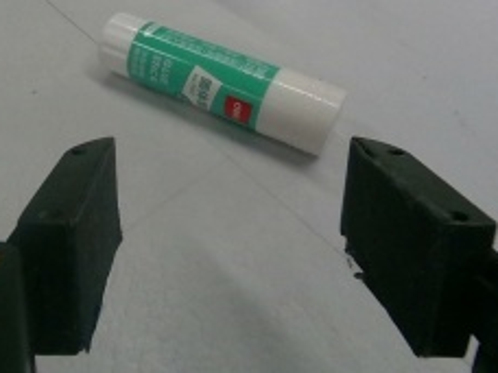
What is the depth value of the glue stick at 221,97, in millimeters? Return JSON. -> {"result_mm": 174}
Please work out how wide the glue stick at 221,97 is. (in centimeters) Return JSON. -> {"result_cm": 2.4}
